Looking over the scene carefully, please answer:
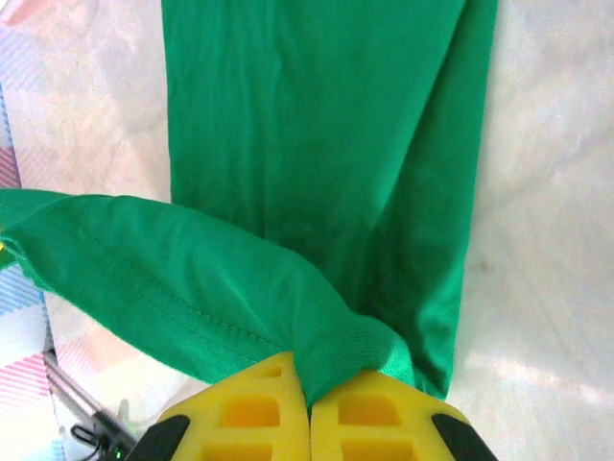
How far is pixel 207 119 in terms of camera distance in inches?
9.61

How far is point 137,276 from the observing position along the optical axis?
0.165 m

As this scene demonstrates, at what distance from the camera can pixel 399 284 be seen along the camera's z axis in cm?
17.2

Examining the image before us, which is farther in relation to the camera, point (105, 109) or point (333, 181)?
point (105, 109)

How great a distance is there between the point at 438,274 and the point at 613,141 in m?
0.075

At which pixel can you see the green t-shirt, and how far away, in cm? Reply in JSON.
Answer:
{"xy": [317, 115], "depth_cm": 18.8}

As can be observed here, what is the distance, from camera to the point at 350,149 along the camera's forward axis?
178 millimetres

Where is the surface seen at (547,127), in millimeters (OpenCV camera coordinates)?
(89, -38, 135)

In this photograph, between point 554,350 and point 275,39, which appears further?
point 275,39

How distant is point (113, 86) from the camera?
1.058 ft

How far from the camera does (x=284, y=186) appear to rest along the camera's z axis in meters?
0.206

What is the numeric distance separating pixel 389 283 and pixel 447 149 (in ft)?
0.213

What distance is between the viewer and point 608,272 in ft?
0.435

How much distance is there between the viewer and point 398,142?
162 mm

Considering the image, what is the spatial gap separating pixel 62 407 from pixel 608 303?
0.779 metres

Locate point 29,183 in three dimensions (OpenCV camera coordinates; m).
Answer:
(-0.382, -0.067, 0.522)

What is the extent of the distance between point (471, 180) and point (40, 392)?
2.612 ft

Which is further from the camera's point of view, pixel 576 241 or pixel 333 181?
pixel 333 181
